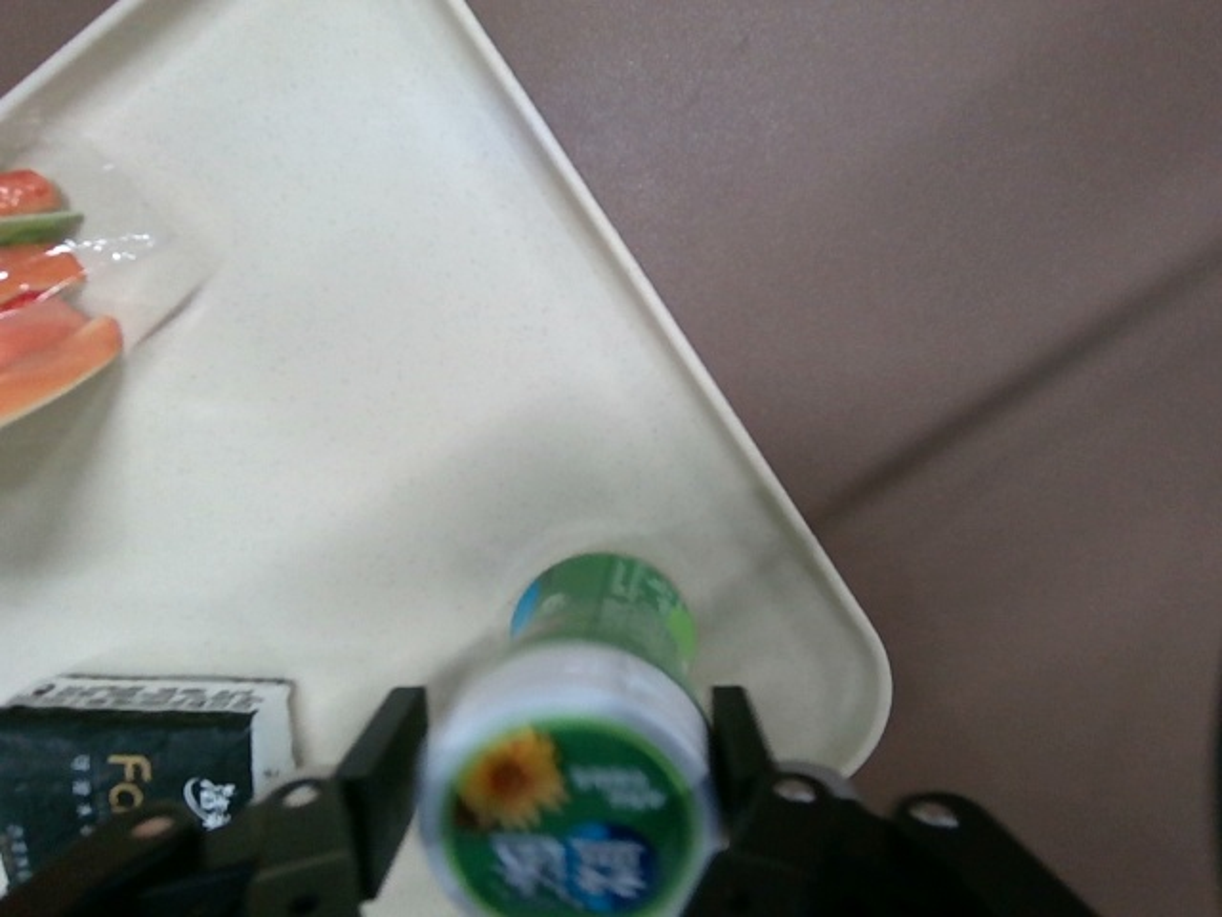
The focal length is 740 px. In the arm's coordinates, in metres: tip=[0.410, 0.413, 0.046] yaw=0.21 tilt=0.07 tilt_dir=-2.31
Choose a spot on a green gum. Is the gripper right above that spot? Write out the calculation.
Green gum: at (571, 818)
Spot straight below the gripper: (573, 712)
Gap right in the picture ≈ 0.003 m
Gap up in the picture ≈ -0.003 m
Picture right, in the arm's axes = (cos(yaw), sin(yaw)) = (cos(0.21), sin(0.21)) = (0.978, 0.208)
Picture up, in the arm's axes = (-sin(yaw), cos(yaw)) = (-0.208, 0.978)
Move = gap right × picture right + gap up × picture up = 0.003 × (0.978, 0.208) + (-0.003) × (-0.208, 0.978) = (0.004, -0.002) m
Goal = tip + move = (0.410, 0.413) + (0.004, -0.002) = (0.414, 0.411) m
Distance to move = √(0.004² + (-0.002)²) = 0.004 m
Lined up (within 0.02 m)? 0.004 < 0.02, so yes
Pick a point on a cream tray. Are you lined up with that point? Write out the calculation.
Cream tray: at (382, 344)
Spot straight below the gripper: (573, 712)
Gap right in the picture ≈ -0.054 m
Gap up in the picture ≈ 0.077 m
Picture right, in the arm's axes = (cos(yaw), sin(yaw)) = (cos(0.21), sin(0.21)) = (0.978, 0.208)
Picture up, in the arm's axes = (-sin(yaw), cos(yaw)) = (-0.208, 0.978)
Move = gap right × picture right + gap up × picture up = -0.054 × (0.978, 0.208) + 0.077 × (-0.208, 0.978) = (-0.069, 0.064) m
Goal = tip + move = (0.410, 0.413) + (-0.069, 0.064) = (0.341, 0.477) m
Distance to move = √((-0.069)² + 0.064²) = 0.094 m
Lined up (within 0.02 m)? 0.094 ≥ 0.02, so no
